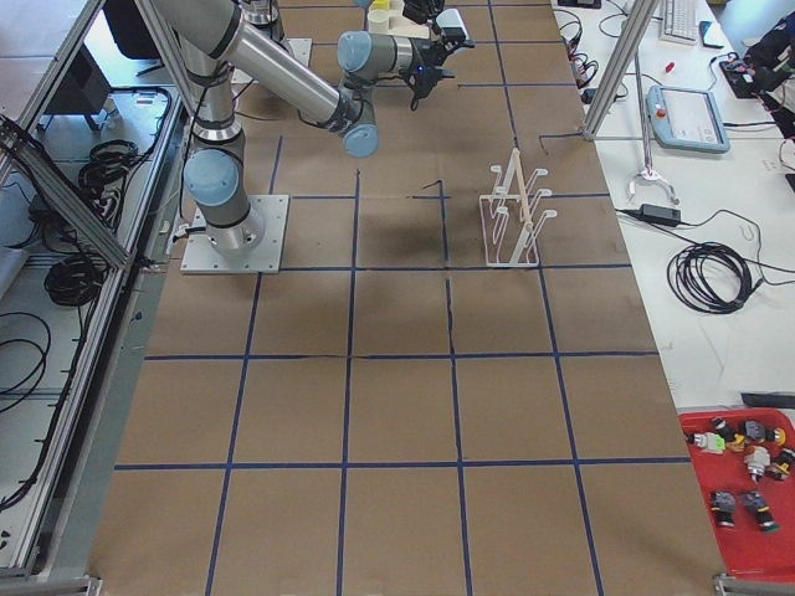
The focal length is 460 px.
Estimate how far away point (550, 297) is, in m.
1.133
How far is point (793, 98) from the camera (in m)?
1.787
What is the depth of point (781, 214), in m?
1.351
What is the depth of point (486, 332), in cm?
109.0
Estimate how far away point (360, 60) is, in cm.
95.1
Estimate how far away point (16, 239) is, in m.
2.042
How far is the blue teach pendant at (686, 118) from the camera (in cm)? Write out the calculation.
Real span ~ 22.5 cm
Edges: (650, 115), (721, 122)
Apparent span = sqrt((721 - 650)**2 + (122 - 115)**2) = 71 px
Depth = focal length * real span / apparent span = 460 * 22.5 / 71 = 145.8 cm
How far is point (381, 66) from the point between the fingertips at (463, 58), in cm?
24.9
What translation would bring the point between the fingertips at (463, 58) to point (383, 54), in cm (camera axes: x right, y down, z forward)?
-19.2, 6.6, -15.1
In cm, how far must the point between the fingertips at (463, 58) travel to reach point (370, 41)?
28.1
